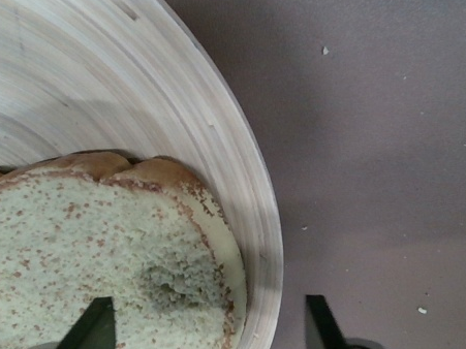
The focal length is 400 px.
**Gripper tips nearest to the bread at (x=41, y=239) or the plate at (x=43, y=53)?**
the bread

